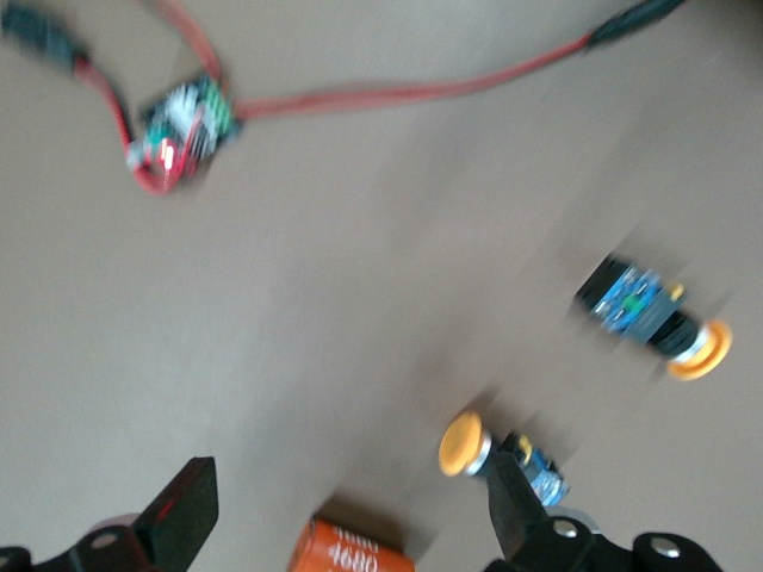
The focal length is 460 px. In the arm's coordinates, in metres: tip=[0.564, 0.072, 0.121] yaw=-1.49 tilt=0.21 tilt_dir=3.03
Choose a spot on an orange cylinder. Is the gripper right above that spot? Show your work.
Orange cylinder: at (327, 548)
Going straight down, the gripper lands at: (376, 329)
Gap right in the picture ≈ -0.035 m
Gap up in the picture ≈ -0.145 m
Picture right, in the arm's axes = (cos(yaw), sin(yaw)) = (cos(-1.49), sin(-1.49)) = (0.081, -0.997)
Picture up, in the arm's axes = (-sin(yaw), cos(yaw)) = (0.997, 0.081)
Move = gap right · picture right + gap up · picture up = -0.035 · (0.081, -0.997) + (-0.145) · (0.997, 0.081) = (-0.147, 0.023) m
New position = tip + move = (0.564, 0.072) + (-0.147, 0.023) = (0.417, 0.095) m
Length of the move = √((-0.147)² + 0.023²) = 0.149 m
Lined up (within 0.02 m)? 0.149 ≥ 0.02, so no
